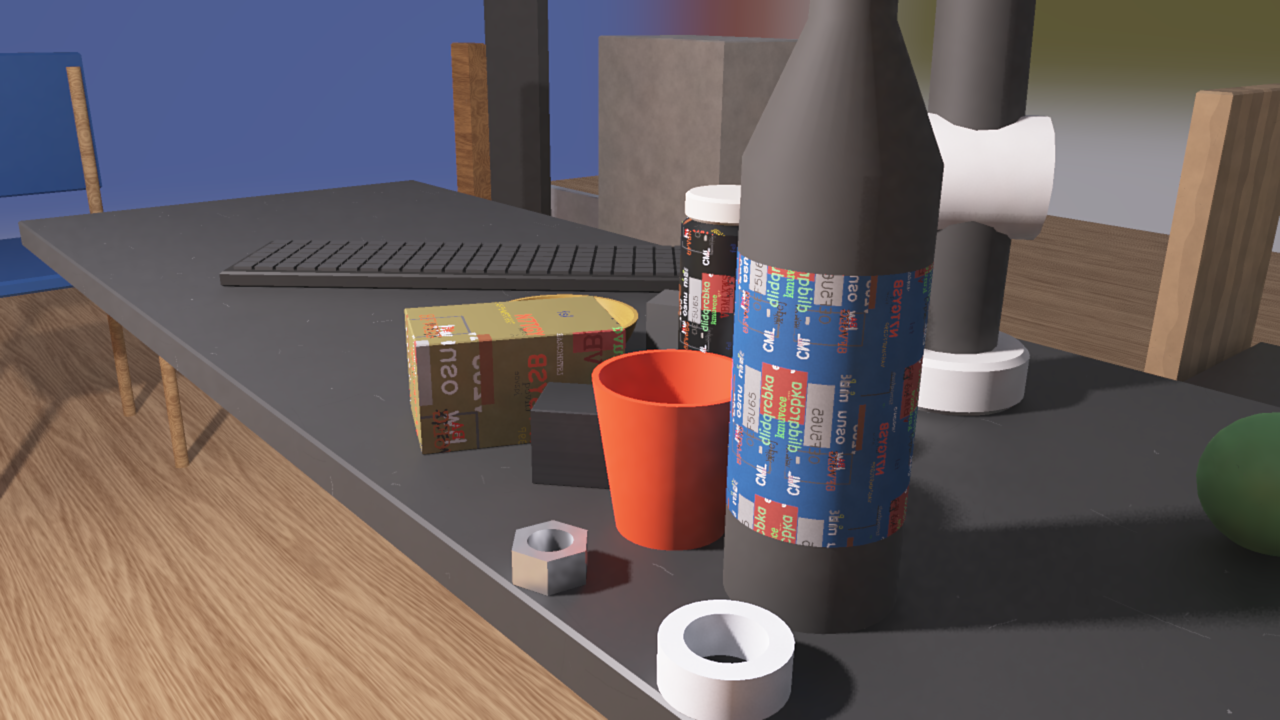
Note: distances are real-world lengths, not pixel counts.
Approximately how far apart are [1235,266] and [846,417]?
171.3cm

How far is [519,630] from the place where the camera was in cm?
44.3

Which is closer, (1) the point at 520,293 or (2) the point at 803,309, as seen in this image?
(2) the point at 803,309

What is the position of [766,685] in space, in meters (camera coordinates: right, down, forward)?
(0.045, 0.115, 0.357)

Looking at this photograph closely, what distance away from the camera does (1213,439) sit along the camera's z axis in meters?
0.481

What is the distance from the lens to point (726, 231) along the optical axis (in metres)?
0.584

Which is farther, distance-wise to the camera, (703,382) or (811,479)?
(703,382)

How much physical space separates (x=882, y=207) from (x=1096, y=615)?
0.207m

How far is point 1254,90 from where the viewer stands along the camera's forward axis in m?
1.638

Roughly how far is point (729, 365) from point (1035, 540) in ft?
0.556

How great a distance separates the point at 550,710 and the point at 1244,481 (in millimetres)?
1165

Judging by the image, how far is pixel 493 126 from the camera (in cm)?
288.5

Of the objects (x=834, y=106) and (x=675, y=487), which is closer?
(x=834, y=106)

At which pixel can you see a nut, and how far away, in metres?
[549,566], 0.430 metres

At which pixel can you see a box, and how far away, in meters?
[499,365], 0.566 meters

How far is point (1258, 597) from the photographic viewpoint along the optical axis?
0.441m

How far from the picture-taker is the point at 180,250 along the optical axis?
1.036m

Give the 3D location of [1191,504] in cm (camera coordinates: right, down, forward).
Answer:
(28.7, 7.5, 52.5)

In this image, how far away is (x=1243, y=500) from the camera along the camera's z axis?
454 millimetres
